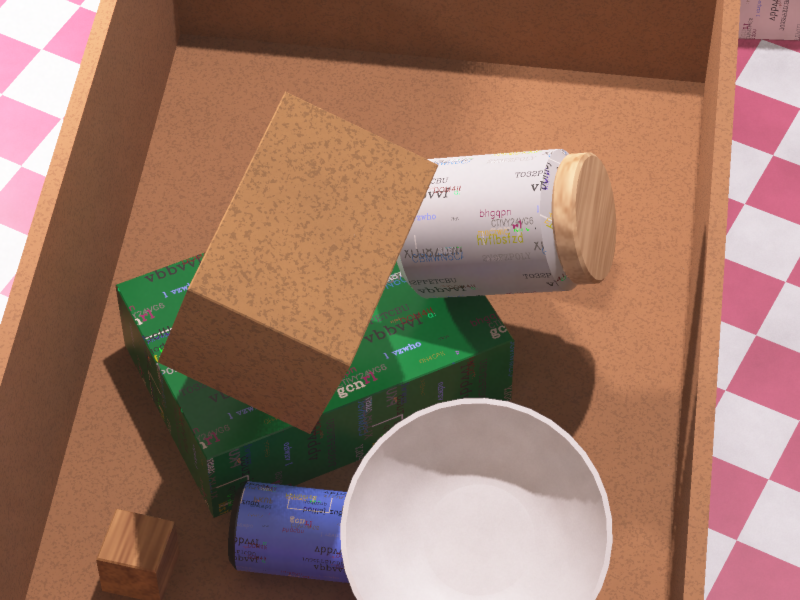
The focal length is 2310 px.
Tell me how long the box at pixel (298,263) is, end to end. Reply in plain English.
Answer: The longest measurement of the box at pixel (298,263) is around 0.17 metres.
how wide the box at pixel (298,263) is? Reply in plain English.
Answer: The width of the box at pixel (298,263) is 0.09 metres.
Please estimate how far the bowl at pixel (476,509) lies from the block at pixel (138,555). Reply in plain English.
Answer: The estimated distance from the block at pixel (138,555) to the bowl at pixel (476,509) is 0.20 metres.
